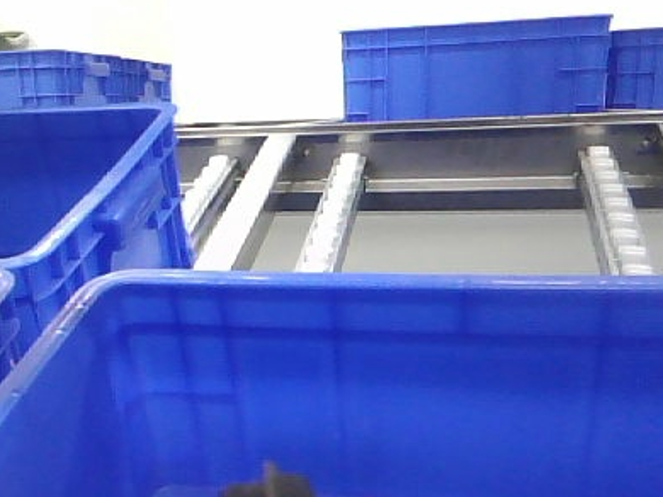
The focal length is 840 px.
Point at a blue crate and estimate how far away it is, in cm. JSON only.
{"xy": [536, 65], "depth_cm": 136.7}
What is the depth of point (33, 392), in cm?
40.7
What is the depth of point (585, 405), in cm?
46.1
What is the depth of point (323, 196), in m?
1.018
